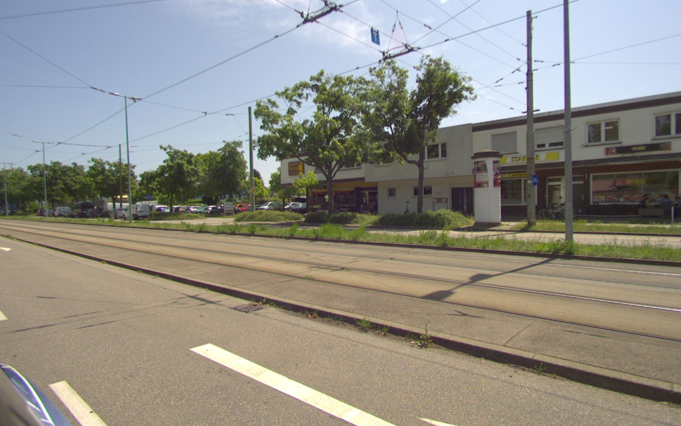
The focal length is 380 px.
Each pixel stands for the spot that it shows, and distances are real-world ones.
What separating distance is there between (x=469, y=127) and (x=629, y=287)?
23672 millimetres

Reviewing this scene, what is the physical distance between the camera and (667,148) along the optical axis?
21034mm

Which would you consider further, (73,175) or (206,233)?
(73,175)

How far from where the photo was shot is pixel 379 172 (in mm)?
33809

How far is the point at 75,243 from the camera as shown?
1694cm

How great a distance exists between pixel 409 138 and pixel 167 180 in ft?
109

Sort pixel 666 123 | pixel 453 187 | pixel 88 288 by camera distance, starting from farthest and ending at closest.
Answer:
pixel 453 187, pixel 666 123, pixel 88 288

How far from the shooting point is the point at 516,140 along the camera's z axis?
26.4 metres

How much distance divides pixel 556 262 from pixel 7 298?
36.5 ft

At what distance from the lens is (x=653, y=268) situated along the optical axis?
7.93m

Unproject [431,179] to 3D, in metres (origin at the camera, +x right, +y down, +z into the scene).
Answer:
(7.80, -2.78, 32.51)

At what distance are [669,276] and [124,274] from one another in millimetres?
11577

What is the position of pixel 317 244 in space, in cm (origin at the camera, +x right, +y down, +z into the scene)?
(-84, 115, 1412)

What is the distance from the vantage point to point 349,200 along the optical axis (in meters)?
45.9

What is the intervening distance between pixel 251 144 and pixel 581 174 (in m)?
23.6

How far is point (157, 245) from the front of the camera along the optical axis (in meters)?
15.1

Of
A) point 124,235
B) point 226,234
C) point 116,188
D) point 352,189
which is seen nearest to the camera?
point 226,234

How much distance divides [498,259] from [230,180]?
4409 centimetres

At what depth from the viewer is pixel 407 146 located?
23475mm

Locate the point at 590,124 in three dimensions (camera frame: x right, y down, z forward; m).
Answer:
(15.43, -5.30, 23.49)

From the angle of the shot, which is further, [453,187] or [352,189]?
[352,189]

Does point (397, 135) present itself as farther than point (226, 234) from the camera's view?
Yes

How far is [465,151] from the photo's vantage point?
93.6 feet
